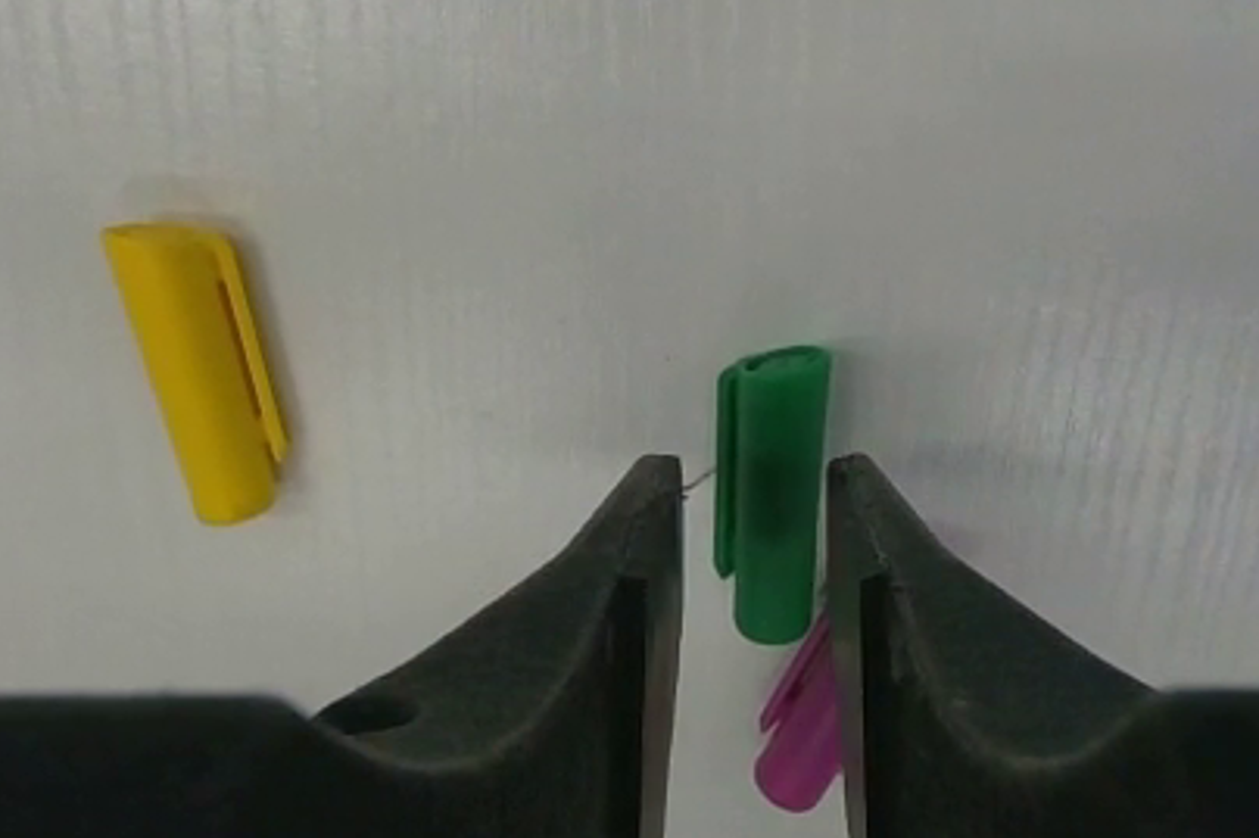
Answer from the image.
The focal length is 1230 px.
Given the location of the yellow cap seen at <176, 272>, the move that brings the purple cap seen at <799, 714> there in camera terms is 0.079 m to the left, 0.062 m up and 0.022 m back.
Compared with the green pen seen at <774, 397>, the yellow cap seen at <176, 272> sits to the left in the photo.
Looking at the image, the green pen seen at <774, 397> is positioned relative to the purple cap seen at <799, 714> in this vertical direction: up.
